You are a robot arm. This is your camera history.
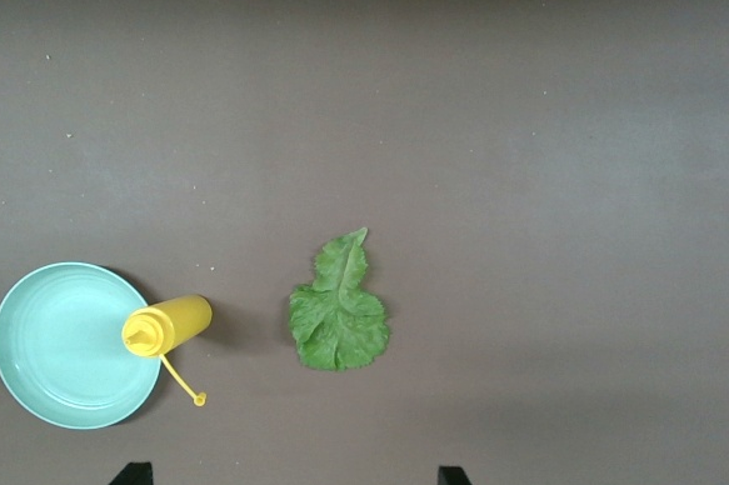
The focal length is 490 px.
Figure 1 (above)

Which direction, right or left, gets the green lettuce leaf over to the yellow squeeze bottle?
Left

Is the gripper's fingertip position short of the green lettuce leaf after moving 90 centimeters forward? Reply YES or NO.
NO

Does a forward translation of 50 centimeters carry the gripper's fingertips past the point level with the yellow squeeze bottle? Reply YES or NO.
YES

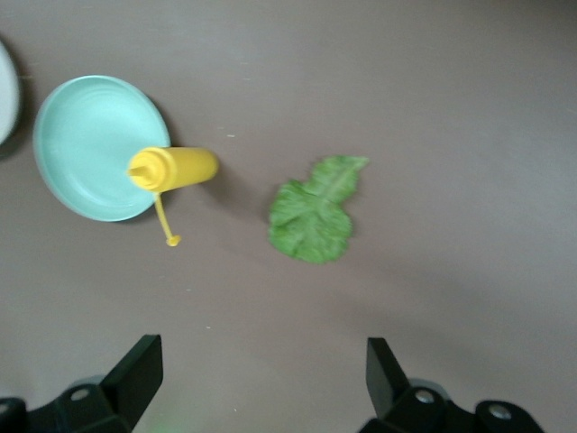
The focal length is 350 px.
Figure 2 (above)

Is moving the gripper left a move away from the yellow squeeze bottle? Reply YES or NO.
NO

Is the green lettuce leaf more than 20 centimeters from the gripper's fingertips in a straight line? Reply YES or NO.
YES

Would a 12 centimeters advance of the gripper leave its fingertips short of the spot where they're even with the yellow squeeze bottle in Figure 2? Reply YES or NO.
YES

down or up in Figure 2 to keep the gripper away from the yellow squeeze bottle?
Down

